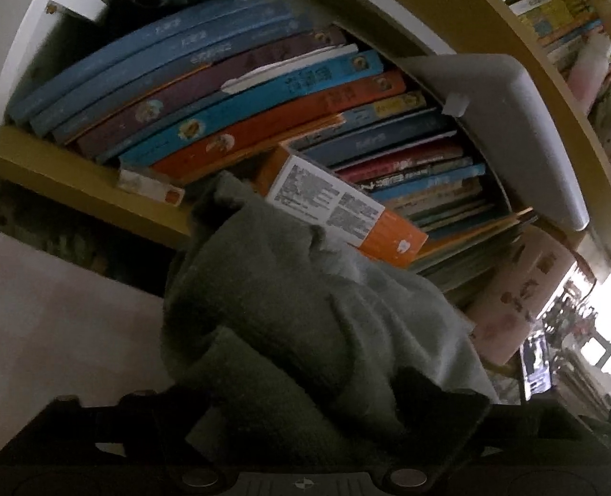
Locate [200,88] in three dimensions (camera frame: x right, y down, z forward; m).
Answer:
(-0.082, -0.128, 0.252)

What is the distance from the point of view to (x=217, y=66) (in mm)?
249

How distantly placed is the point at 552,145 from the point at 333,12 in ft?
0.94

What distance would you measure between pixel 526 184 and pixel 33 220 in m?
0.45

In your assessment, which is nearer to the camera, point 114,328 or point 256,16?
point 114,328

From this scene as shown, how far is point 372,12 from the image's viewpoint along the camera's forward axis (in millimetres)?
309

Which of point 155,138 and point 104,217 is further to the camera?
point 155,138

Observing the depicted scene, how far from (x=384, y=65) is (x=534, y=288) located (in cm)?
28.3

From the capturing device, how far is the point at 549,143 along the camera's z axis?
0.738 feet

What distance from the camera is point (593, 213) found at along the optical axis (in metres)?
0.42

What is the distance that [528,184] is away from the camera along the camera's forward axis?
30.9cm

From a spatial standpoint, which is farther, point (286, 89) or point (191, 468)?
point (286, 89)

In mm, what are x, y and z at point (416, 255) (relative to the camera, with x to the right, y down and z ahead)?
(97, 5, 302)

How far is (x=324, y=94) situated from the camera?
0.28 metres

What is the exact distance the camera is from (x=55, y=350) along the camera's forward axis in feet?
0.44

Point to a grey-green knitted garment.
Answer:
(305, 322)

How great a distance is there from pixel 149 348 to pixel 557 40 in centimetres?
50.9

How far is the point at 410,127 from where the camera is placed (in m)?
0.31
